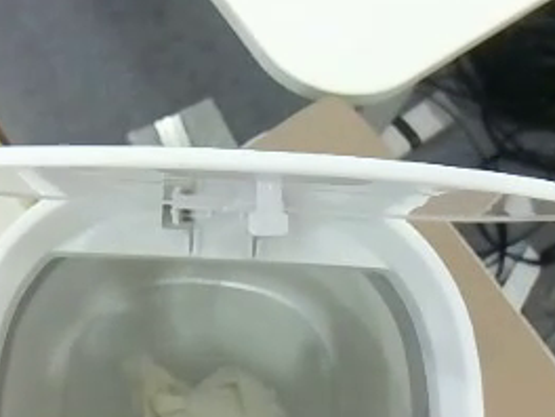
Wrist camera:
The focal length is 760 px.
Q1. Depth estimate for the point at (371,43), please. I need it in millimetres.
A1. around 363 millimetres

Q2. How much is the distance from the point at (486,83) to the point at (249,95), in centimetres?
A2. around 41.6 centimetres

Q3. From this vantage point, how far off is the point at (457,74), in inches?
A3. around 52.3 inches

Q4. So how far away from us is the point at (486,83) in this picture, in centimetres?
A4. around 130.2 centimetres

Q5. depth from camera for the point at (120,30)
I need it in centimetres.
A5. around 130.4 centimetres

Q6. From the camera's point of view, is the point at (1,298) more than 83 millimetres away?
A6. yes

